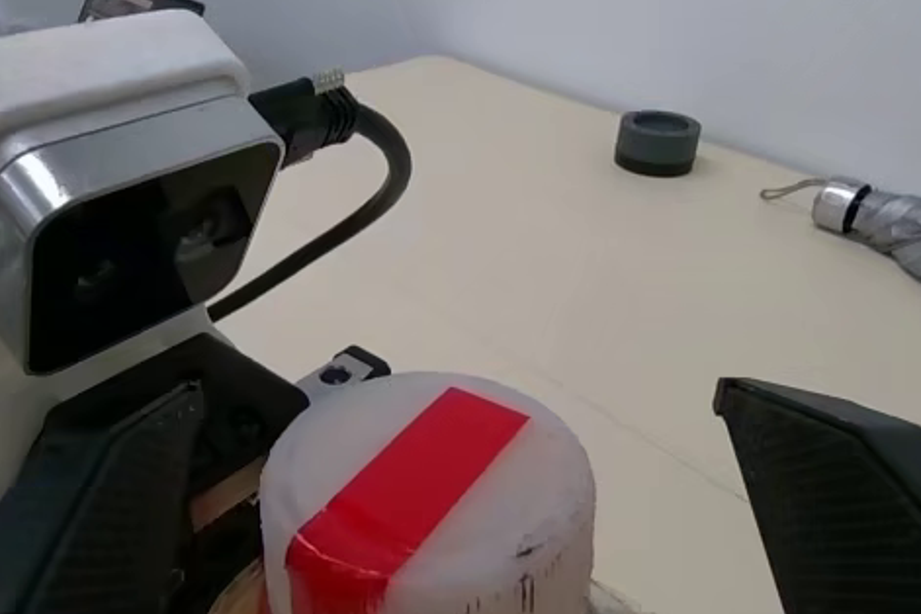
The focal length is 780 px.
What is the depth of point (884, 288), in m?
0.487
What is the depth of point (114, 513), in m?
0.073
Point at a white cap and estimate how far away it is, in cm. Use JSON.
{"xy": [427, 497], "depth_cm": 8.9}
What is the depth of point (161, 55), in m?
0.112
